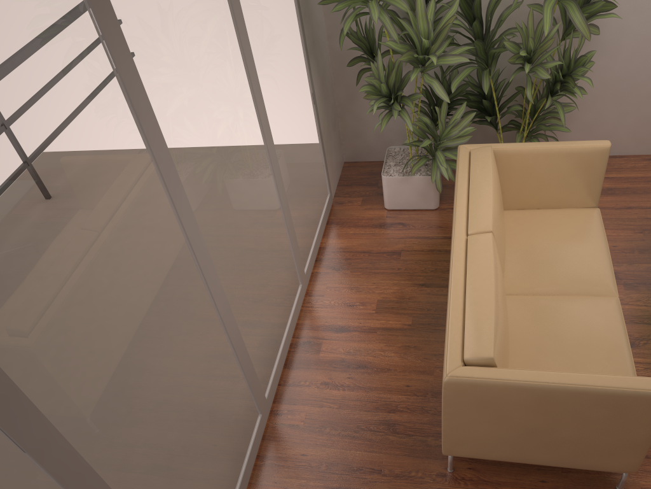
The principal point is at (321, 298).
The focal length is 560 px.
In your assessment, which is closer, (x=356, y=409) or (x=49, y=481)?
(x=49, y=481)

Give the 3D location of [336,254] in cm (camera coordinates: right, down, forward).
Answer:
(11, -33, 413)

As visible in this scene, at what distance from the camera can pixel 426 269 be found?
12.7 ft

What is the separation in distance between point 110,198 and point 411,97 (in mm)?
2551

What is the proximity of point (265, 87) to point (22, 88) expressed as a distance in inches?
70.2

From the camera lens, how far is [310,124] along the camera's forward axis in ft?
12.7

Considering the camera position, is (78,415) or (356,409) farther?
(356,409)

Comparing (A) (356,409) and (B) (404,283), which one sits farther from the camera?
(B) (404,283)

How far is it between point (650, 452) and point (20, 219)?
2885 mm

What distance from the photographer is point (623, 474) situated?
2572mm

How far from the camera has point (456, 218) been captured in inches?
117

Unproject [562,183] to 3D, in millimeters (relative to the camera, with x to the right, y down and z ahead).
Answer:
(1462, -699, 3404)

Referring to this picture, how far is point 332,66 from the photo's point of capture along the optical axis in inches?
172

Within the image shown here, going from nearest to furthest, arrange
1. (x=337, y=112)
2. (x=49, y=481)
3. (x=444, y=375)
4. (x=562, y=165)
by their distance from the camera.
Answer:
1. (x=49, y=481)
2. (x=444, y=375)
3. (x=562, y=165)
4. (x=337, y=112)

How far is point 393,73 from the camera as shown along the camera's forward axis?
11.5ft

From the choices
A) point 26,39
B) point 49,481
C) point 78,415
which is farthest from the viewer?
point 78,415

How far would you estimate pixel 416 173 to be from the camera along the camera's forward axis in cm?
420

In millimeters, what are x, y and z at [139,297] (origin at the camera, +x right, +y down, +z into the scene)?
(-617, -7, 1904)

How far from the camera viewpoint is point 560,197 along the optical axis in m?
3.46

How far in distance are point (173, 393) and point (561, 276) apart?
2.16 meters

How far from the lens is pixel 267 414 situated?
3.20 m

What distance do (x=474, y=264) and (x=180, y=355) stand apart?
1421mm

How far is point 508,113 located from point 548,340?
6.85ft
